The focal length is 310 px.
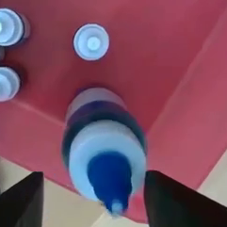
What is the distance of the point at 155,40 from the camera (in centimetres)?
19.3

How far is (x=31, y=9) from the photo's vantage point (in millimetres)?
179

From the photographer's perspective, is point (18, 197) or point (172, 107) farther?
point (172, 107)

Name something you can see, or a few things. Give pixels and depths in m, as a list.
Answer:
- blue bottle (103, 149): 0.112 m
- pink tray (217, 64): 0.202 m

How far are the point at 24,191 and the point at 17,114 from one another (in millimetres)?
114

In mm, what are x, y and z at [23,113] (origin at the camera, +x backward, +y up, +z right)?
(-191, 0, -58)

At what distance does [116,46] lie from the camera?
19.1 cm

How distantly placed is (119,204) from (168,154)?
12.3cm

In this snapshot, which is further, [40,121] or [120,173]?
[40,121]

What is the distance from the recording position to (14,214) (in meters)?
0.068

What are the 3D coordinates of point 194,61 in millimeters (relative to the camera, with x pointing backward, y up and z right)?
(-199, 32, 49)

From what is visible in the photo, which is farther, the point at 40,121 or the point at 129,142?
the point at 40,121

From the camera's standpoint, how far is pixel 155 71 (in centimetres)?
19.7

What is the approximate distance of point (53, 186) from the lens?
0.682 feet

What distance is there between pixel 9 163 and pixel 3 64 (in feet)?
0.221

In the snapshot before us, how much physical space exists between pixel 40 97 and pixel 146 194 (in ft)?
0.362

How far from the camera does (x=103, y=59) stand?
7.54 inches

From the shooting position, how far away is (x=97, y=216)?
217mm
